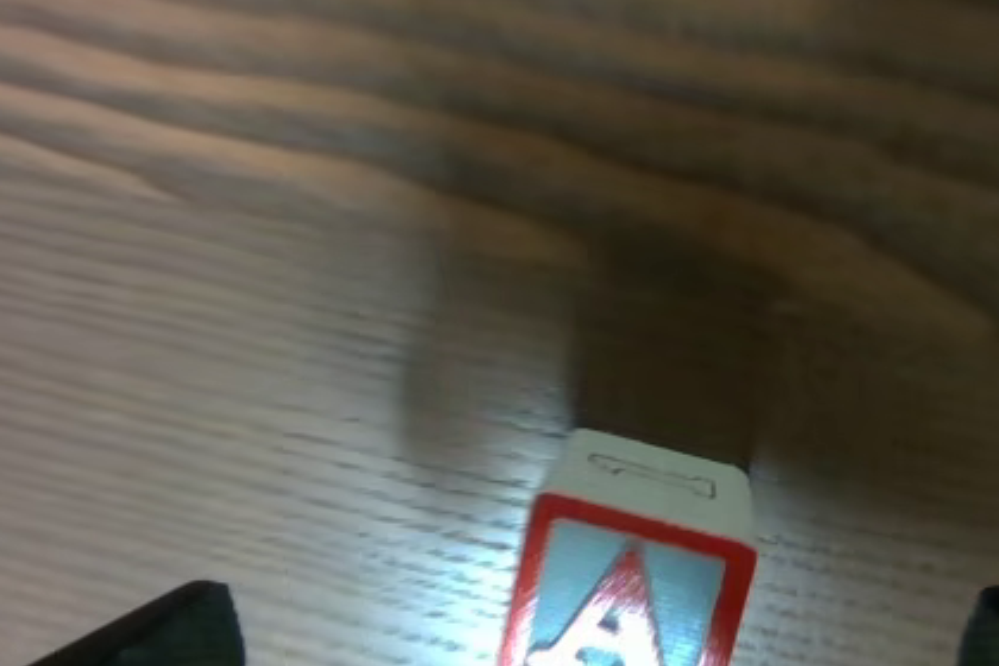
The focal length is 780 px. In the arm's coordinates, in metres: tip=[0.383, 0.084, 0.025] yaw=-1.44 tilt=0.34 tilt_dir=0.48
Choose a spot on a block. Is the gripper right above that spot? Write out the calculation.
Block: at (638, 562)
Spot straight below the gripper: (590, 612)
Gap right in the image ≈ 0.006 m
Gap up in the image ≈ 0.007 m
Image right, in the arm's axes = (cos(yaw), sin(yaw)) = (cos(-1.44), sin(-1.44)) = (0.130, -0.991)
Image up, in the arm's axes = (-sin(yaw), cos(yaw)) = (0.991, 0.130)
Move = gap right × image right + gap up × image up = 0.006 × (0.130, -0.991) + 0.007 × (0.991, 0.130) = (0.008, -0.005) m
Target = tip + move = (0.383, 0.084) + (0.008, -0.005) = (0.391, 0.079) m
Length of the move = √(0.008² + (-0.005)²) = 0.009 m
Lined up (within 0.02 m)? 0.009 < 0.02, so yes
